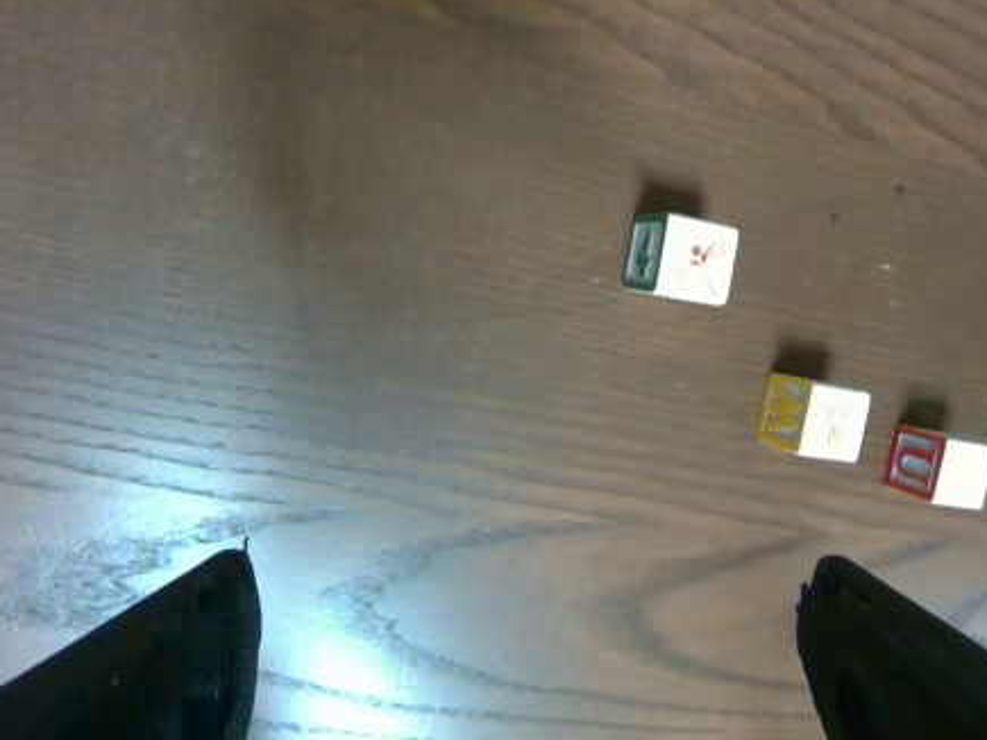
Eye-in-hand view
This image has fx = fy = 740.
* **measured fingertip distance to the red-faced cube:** 29.0 centimeters
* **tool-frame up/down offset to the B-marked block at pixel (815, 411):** 8.7 centimeters down
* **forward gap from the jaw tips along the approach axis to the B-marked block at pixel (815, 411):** 18.2 centimeters
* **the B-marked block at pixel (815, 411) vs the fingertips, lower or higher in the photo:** higher
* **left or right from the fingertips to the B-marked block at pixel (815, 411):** right
